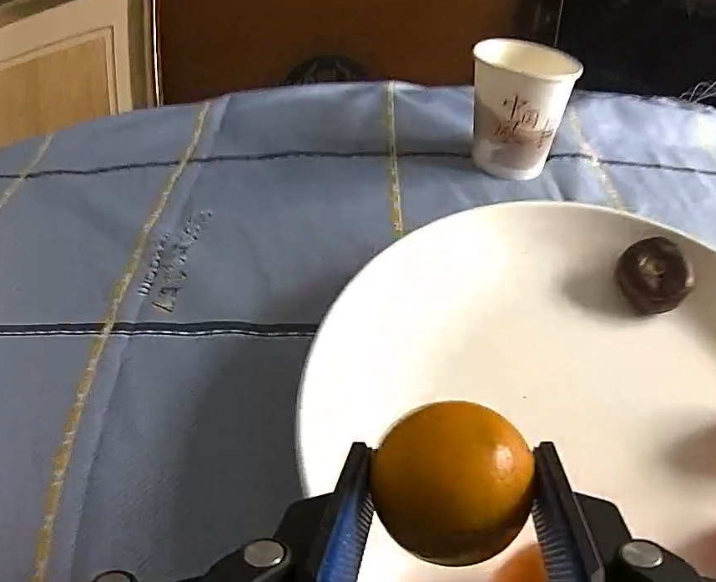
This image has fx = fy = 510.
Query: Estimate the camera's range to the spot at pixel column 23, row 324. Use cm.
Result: 25.3
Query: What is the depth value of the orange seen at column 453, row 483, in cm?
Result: 9.5
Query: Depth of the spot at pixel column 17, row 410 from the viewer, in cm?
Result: 21.3
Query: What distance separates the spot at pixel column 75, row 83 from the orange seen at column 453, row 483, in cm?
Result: 120.1
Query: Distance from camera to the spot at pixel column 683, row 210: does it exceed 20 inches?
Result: no
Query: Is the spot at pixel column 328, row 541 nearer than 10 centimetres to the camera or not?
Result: yes
